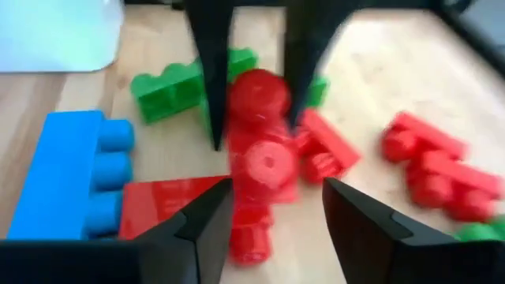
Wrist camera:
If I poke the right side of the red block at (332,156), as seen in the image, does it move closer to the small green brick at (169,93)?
yes
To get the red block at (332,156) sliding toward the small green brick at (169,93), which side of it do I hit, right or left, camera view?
right
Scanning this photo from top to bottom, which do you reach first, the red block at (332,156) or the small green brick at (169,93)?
the small green brick
